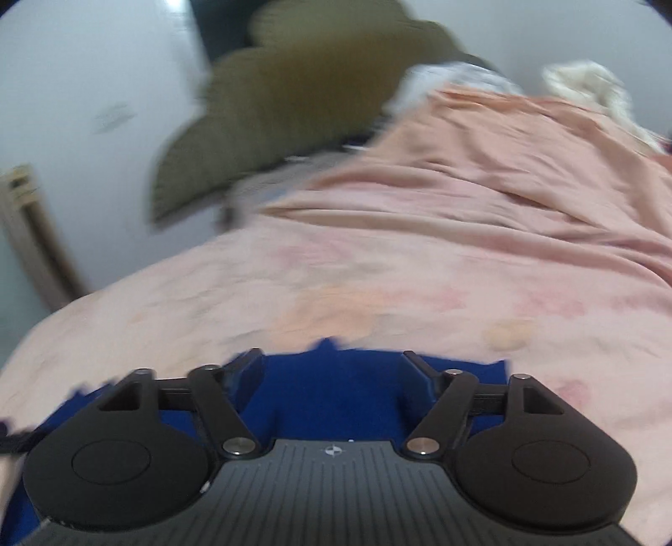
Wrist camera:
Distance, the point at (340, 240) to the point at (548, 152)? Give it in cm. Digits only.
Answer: 32.3
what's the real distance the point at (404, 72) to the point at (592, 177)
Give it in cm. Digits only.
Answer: 131.0
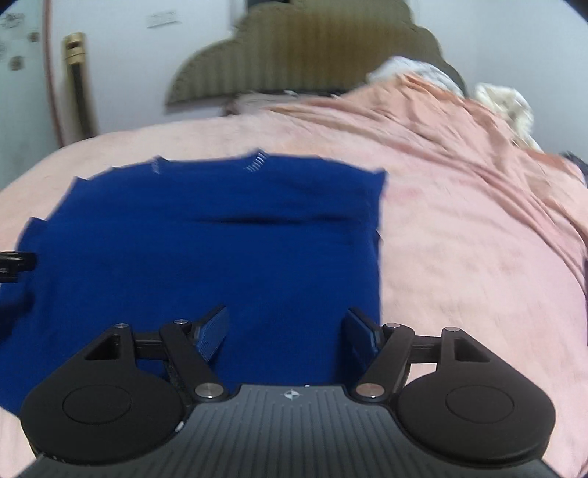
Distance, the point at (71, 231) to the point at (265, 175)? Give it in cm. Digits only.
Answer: 25.5
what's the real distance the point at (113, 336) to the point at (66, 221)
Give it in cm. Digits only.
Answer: 30.2
